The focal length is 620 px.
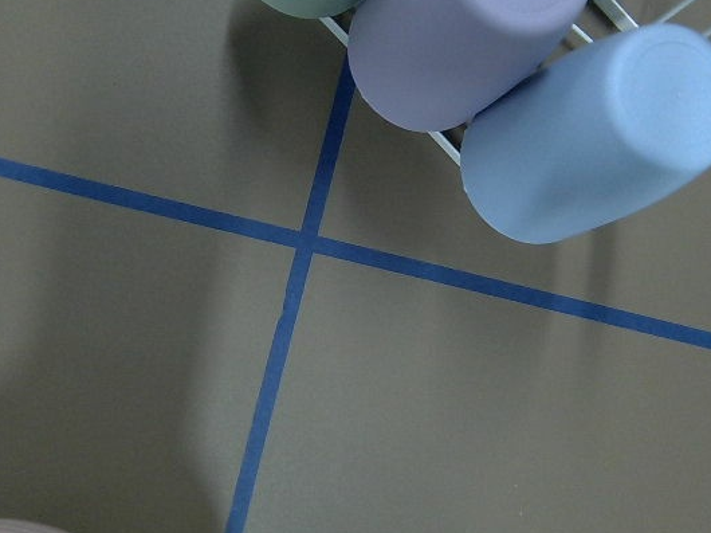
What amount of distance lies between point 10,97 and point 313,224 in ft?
0.595

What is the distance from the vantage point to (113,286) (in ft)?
1.151

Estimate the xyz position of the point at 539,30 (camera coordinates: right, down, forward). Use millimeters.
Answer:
(62, -79, 204)

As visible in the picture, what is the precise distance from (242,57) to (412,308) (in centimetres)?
17.4

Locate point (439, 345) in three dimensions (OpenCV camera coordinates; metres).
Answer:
(0.049, 0.047, 0.367)

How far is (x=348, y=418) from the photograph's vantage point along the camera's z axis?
14.38 inches

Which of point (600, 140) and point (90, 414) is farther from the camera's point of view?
point (90, 414)

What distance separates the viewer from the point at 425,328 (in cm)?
36.6

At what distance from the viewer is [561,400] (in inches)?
14.76

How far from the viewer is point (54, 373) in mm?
351

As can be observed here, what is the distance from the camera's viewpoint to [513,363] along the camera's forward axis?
371 millimetres

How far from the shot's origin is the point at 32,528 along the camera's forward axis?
0.302m

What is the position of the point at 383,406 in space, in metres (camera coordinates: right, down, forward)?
(0.016, 0.082, 0.366)

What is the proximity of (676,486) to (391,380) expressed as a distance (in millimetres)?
190

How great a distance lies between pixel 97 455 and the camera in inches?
13.98

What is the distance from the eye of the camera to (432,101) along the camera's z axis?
0.849 feet

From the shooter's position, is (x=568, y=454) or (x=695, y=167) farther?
(x=568, y=454)

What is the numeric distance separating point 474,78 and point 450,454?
229 mm

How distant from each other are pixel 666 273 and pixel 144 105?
0.323 metres

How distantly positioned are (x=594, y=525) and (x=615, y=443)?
51 mm

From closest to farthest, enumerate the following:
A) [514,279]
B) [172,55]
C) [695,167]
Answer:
1. [695,167]
2. [172,55]
3. [514,279]

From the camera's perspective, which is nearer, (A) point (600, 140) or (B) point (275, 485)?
(A) point (600, 140)

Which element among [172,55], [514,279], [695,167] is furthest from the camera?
[514,279]
